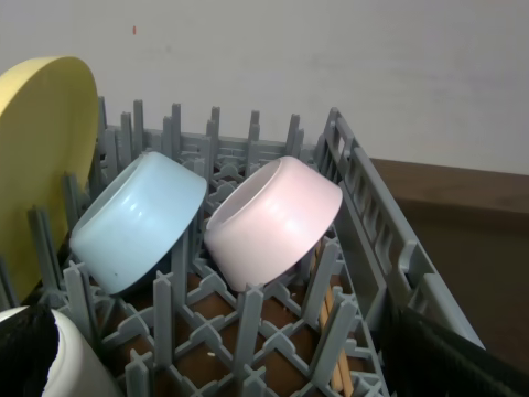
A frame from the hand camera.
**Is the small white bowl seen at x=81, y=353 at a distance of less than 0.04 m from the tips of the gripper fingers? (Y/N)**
N.

